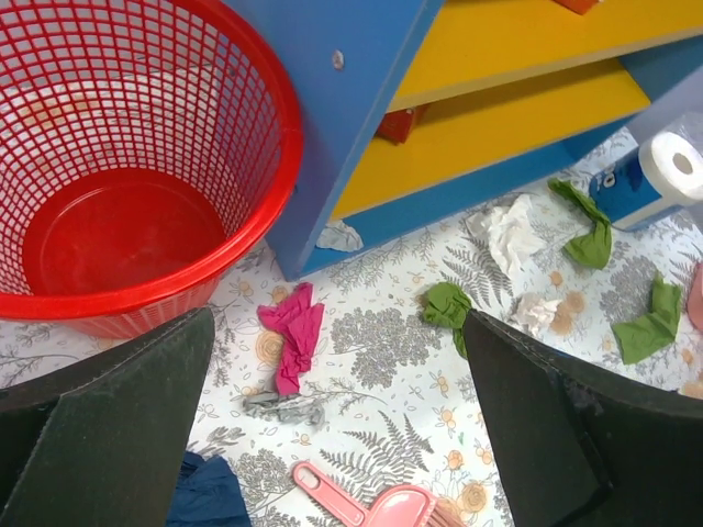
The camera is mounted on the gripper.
On the image's horizontal axis, does the dustpan handle @ x=327, y=494 fall left or right of the dark blue scrap @ x=209, y=500?

right

Pretend the robot grabs the dark blue scrap @ x=209, y=500 and brings it to the pink brush @ x=406, y=505. Does the gripper carry it left or right in the frame?

right

